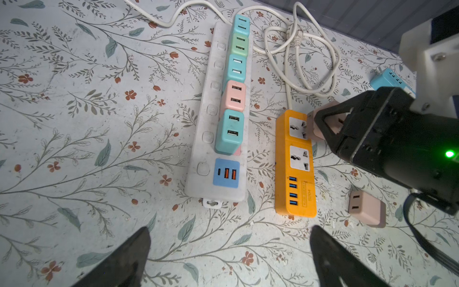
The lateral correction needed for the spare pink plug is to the right.
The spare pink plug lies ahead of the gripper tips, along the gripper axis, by 122 mm.
